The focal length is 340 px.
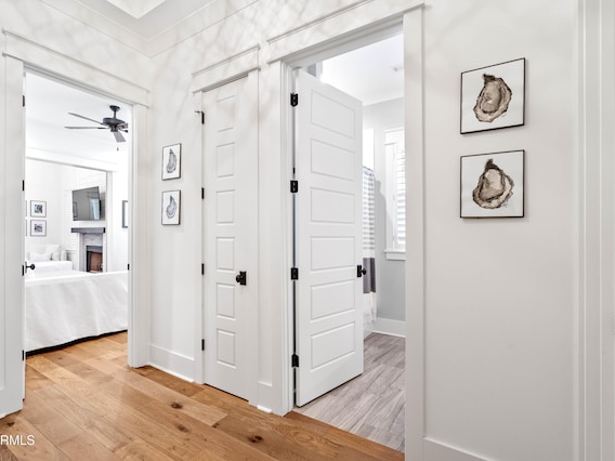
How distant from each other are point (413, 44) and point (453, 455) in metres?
2.10

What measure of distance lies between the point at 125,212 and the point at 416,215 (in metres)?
5.80

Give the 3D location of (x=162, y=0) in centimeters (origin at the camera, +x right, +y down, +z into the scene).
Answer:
(-116, -184, 269)

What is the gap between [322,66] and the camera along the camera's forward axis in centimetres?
333

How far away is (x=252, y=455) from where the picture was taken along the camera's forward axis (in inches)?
74.1

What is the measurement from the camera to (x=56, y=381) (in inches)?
107

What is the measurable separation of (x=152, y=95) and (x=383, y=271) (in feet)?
10.9

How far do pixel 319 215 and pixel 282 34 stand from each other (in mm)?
1280

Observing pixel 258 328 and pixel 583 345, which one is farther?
pixel 258 328

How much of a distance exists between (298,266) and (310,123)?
1053 millimetres

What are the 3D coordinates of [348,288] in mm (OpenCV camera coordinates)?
(339, 487, 2870)

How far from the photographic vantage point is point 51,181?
22.5ft

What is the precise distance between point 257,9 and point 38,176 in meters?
6.68

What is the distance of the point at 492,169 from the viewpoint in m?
1.62

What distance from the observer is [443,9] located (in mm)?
1737

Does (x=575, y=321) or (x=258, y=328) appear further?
(x=258, y=328)

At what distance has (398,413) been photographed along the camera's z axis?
236 cm

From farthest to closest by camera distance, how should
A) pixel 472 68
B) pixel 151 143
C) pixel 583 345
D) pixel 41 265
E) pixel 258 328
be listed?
pixel 41 265
pixel 151 143
pixel 258 328
pixel 472 68
pixel 583 345

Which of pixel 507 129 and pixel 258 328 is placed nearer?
pixel 507 129

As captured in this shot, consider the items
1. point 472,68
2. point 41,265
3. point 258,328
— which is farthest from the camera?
point 41,265

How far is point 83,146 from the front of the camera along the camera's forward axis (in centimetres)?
556

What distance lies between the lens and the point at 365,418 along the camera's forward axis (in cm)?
230

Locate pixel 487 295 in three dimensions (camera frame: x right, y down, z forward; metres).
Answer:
(0.86, 0.31, 1.65)
